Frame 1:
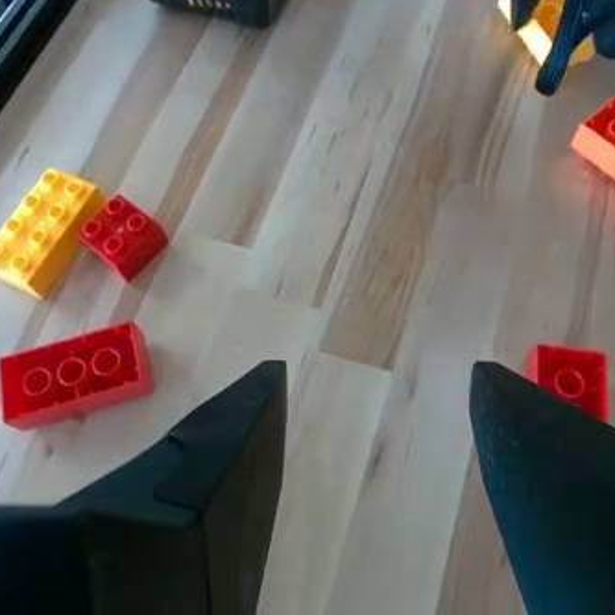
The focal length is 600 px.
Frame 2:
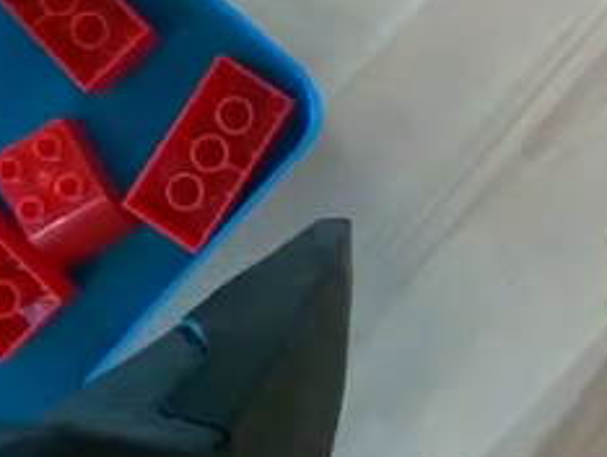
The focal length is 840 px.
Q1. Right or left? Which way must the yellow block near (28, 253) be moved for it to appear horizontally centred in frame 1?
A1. right

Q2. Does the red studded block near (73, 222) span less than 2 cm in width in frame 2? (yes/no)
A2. No.

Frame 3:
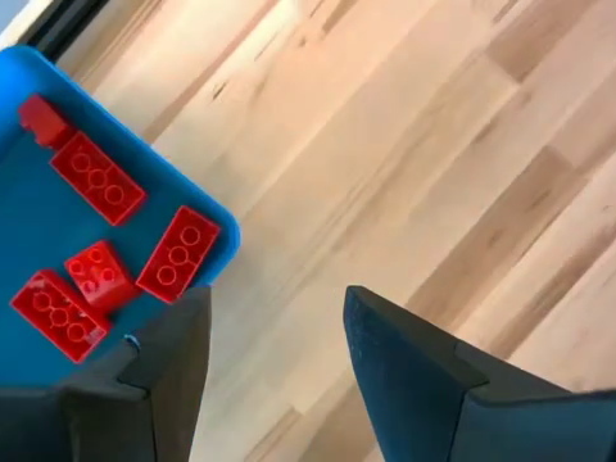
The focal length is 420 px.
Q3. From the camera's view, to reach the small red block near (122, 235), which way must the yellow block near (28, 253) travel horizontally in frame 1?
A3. right

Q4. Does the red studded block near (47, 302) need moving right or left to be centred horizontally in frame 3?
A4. right

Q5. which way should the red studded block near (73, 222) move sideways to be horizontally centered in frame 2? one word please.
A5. right

